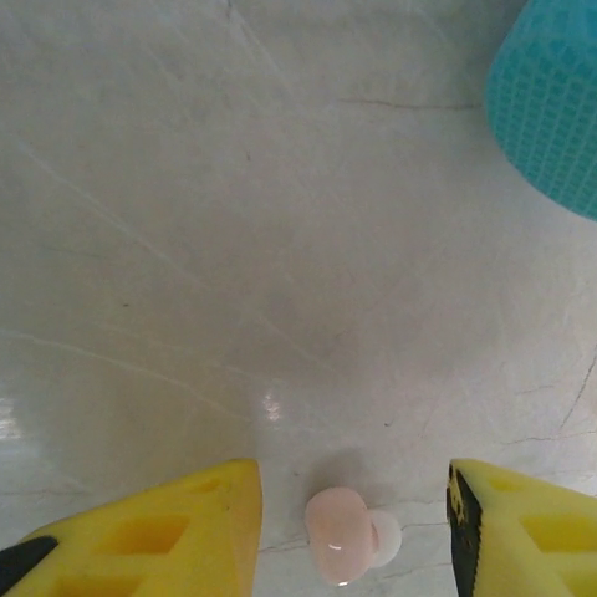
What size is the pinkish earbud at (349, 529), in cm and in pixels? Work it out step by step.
Real size ≈ 2.1 cm
Opposite edges: (328, 488), (370, 569)
Size in pixels = √((370 − 328)² + (569 − 488)²) = 91 px
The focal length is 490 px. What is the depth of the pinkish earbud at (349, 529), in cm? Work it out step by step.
Distance from the camera = focal length × real size ÷ size in pixels = 490 × 2.1 ÷ 91 = 11.3 cm
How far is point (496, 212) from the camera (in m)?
0.10
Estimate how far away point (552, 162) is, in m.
0.08
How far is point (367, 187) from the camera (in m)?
0.09
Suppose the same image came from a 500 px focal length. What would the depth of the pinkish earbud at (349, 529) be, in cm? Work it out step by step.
Distance from the camera = focal length × real size ÷ size in pixels = 500 × 2.1 ÷ 91 = 11.5 cm
